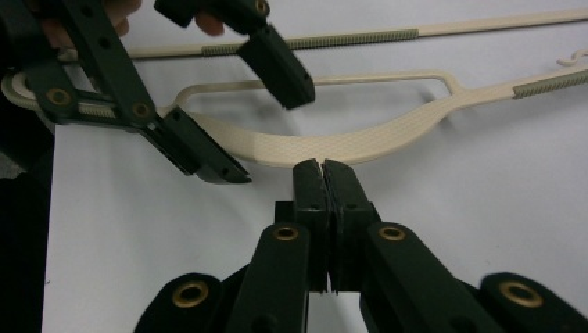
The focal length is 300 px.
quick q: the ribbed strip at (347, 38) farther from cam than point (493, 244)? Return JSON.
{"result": true}
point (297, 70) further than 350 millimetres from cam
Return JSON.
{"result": false}
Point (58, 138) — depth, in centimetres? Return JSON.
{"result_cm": 18.5}
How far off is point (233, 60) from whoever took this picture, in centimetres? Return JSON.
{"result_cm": 20.9}
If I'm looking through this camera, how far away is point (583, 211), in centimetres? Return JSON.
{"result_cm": 13.7}
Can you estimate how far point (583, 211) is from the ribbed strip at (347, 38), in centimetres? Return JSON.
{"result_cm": 16.1}
